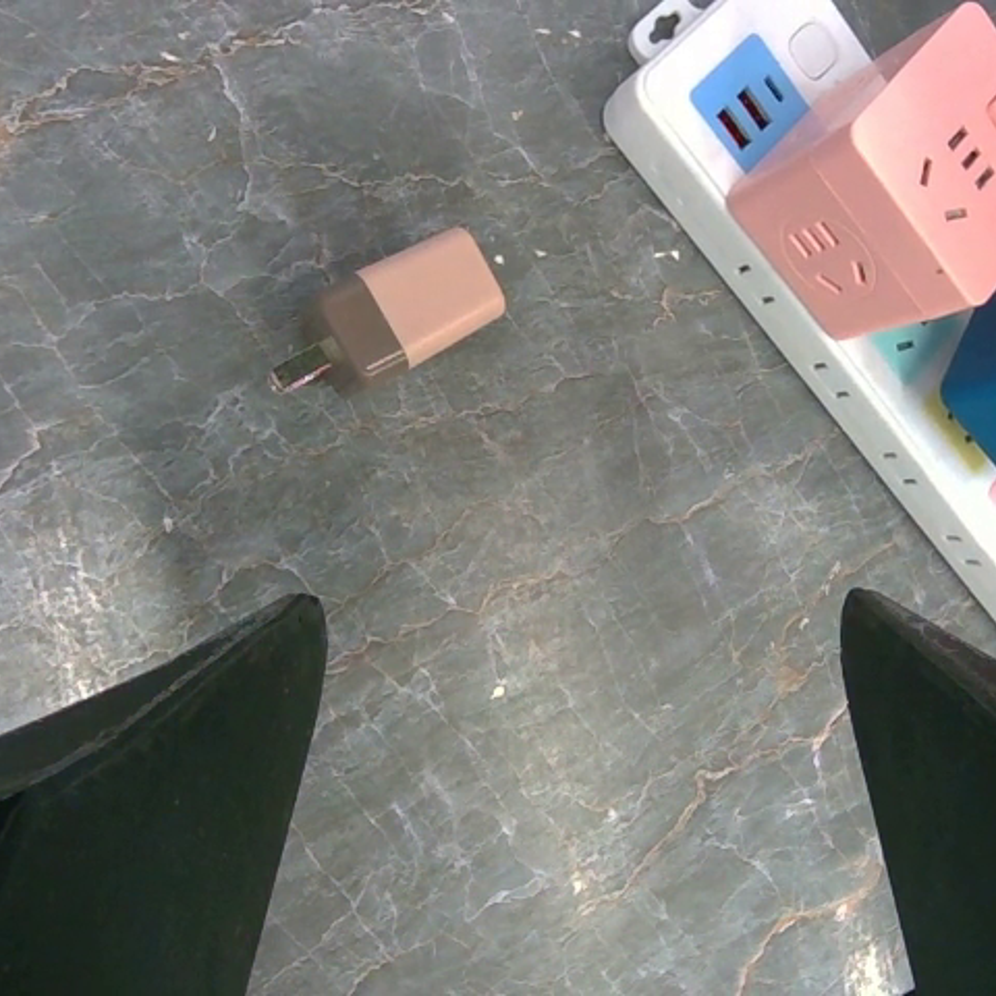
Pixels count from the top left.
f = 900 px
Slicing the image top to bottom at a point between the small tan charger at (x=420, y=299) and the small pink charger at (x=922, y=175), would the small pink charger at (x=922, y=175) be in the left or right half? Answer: right
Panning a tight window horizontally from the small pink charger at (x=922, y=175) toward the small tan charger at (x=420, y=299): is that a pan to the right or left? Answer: left
